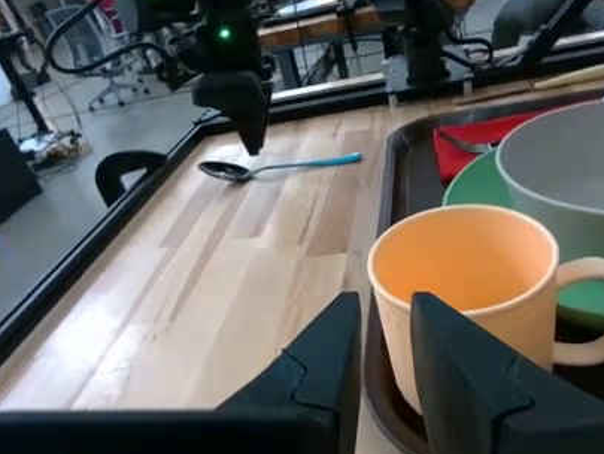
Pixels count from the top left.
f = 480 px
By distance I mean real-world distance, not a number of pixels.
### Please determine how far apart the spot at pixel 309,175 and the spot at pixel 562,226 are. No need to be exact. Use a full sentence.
A straight line from the spot at pixel 309,175 to the spot at pixel 562,226 would be 13 inches long.

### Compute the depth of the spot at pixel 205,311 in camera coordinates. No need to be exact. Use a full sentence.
Along the camera's viewing axis, the spot at pixel 205,311 is 15 inches out.

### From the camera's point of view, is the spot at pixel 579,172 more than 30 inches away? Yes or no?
No

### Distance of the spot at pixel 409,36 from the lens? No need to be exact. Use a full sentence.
From the viewpoint of this photo, the spot at pixel 409,36 is 26 inches away.

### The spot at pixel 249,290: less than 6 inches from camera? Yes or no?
No

